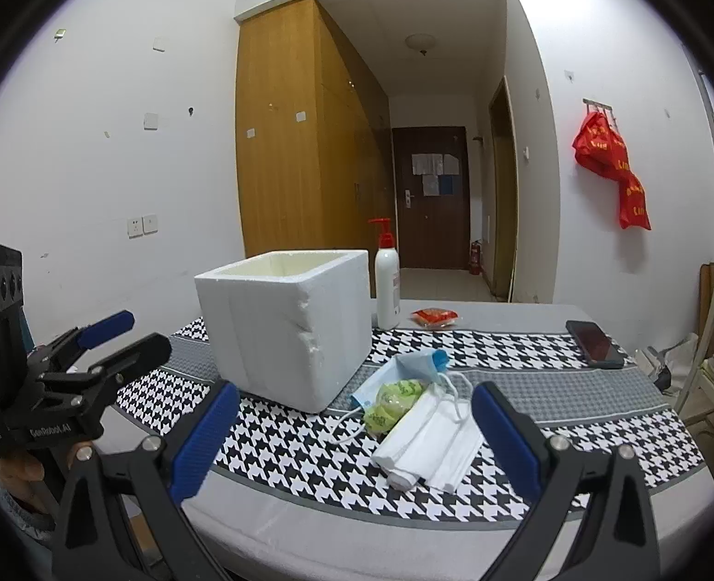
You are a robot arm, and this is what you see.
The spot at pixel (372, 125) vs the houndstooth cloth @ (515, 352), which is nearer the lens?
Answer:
The houndstooth cloth @ (515, 352).
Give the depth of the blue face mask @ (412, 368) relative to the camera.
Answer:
33.1 centimeters.
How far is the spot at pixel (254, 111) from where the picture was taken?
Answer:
144.2 centimeters.
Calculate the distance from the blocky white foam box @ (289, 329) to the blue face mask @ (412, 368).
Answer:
15.6 centimeters.
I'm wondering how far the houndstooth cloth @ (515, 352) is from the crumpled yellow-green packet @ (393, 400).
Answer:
25.2 centimeters.
